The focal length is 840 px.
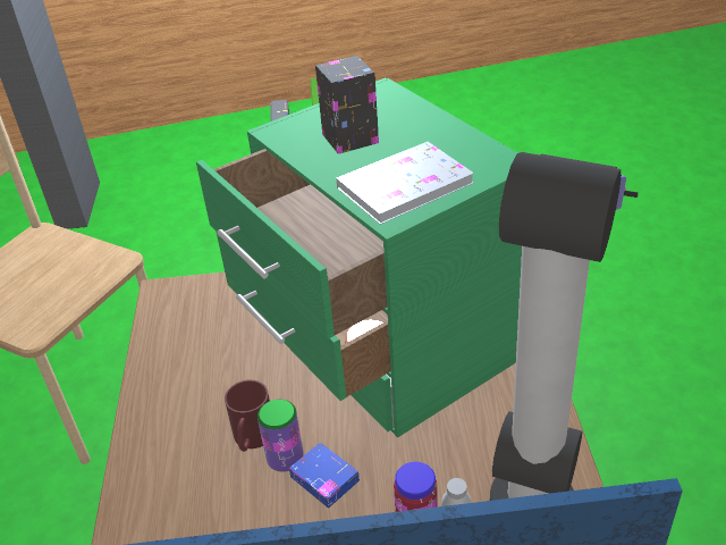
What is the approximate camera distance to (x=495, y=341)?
1.548 meters

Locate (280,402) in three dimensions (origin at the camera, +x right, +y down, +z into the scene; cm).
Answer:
(-14.0, 22.1, 143.4)

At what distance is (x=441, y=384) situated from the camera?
1512 mm

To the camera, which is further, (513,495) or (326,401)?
(326,401)

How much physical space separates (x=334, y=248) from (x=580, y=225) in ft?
2.054

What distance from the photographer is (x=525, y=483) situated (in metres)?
1.264

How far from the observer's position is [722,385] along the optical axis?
2.486 m

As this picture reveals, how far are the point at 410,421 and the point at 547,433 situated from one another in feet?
1.226

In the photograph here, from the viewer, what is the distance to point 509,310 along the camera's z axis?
1.526m

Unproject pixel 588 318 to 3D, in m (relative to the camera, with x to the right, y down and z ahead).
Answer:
(0.745, 0.152, 2.746)

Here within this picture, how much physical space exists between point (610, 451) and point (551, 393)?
52.30 inches

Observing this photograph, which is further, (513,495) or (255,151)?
(255,151)

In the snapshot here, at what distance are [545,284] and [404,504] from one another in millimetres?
461

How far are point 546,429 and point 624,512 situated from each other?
0.500 feet

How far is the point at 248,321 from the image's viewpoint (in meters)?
1.777

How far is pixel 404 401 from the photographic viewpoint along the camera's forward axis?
1.467 m

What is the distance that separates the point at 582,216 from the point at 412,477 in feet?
1.806

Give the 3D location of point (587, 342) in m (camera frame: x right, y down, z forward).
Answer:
(0.719, 0.224, 2.662)

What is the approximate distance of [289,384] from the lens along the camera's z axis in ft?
5.352

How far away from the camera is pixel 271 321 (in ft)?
4.919
